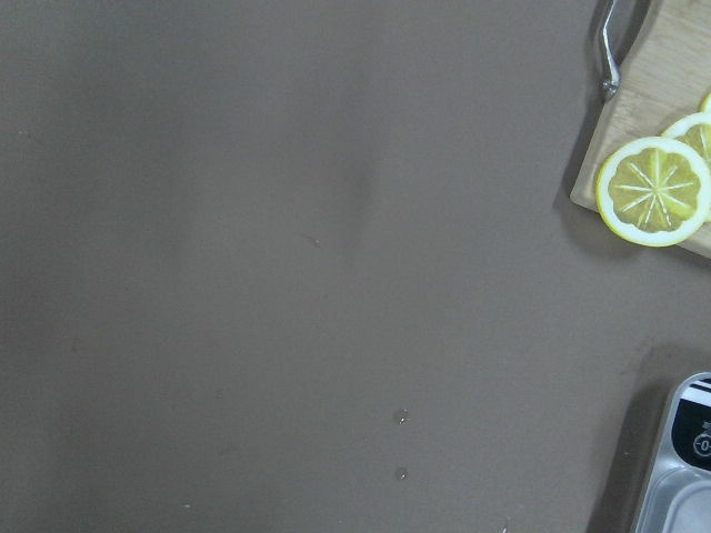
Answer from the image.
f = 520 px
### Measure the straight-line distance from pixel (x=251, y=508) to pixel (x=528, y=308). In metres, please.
The distance is about 0.191 meters.

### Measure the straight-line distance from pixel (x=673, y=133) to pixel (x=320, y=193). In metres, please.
The distance is about 0.193 meters.

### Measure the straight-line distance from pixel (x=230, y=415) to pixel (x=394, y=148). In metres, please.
The distance is about 0.176 meters.

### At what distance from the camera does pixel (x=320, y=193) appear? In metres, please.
Looks like 0.292 meters.

